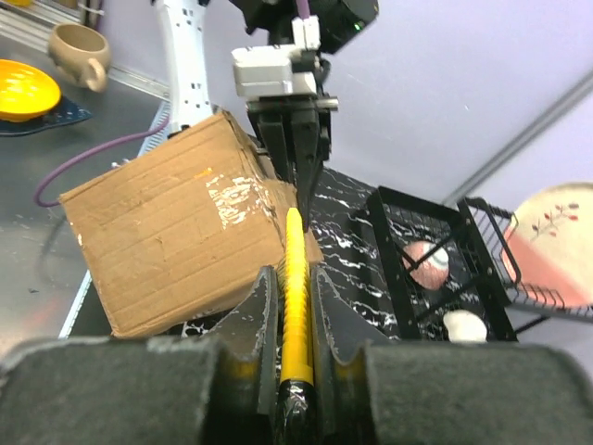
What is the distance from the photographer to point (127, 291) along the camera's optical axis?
314 millimetres

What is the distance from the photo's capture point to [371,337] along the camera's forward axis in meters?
0.078

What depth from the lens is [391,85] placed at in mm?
839

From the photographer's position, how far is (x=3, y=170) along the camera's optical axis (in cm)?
53.8

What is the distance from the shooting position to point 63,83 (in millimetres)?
693

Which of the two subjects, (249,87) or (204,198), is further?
(204,198)

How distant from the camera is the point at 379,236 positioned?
2.687ft

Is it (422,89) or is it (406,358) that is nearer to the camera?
(406,358)

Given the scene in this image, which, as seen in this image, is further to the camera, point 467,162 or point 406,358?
point 467,162

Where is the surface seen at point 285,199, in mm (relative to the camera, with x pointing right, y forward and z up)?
(-13, 341, 25)

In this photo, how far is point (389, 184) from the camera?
3.508 feet

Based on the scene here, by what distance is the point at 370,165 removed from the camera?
101.5cm

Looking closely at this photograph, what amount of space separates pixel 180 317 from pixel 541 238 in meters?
0.614

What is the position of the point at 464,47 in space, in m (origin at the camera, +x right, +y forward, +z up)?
(0.354, 0.774, 0.385)

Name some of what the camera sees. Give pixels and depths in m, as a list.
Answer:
- mug (82,53): 0.637 m

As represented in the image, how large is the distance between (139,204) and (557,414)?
0.335 meters

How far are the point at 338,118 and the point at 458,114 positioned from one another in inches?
11.68

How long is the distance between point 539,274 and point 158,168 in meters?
0.620
